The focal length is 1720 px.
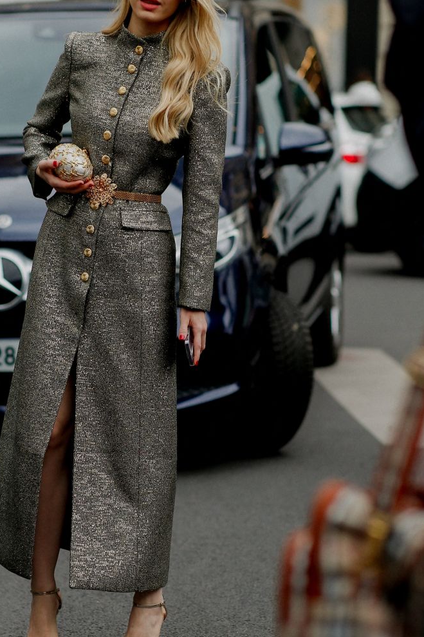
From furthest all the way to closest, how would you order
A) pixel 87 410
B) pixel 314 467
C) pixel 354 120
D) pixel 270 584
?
1. pixel 354 120
2. pixel 314 467
3. pixel 270 584
4. pixel 87 410

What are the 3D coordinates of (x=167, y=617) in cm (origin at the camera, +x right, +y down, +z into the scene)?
(-12, 82, 477)

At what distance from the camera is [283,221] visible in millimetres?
7341

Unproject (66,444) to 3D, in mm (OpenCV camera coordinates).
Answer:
(-364, 314, 4310)

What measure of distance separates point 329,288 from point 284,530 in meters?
3.03

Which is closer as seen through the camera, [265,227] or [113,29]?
[113,29]

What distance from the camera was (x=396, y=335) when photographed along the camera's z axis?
1087 cm

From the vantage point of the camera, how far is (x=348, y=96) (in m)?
19.2

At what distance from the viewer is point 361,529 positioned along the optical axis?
1814mm

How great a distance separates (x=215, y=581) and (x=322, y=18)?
2302 centimetres

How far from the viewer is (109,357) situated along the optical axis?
14.0 feet

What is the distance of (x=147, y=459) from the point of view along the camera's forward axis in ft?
14.1

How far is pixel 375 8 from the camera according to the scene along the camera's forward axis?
26.8 meters

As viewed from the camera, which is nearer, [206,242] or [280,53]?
[206,242]

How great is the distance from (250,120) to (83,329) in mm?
2927

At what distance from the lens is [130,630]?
4.37 meters

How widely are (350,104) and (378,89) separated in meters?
7.56

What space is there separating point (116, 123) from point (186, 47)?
0.26 metres

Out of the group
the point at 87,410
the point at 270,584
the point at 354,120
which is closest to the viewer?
the point at 87,410

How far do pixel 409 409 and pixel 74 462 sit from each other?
2.49 m

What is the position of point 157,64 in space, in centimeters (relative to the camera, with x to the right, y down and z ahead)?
(-14, -64, 430)

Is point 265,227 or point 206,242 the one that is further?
point 265,227

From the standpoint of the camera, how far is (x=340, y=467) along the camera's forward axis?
268 inches
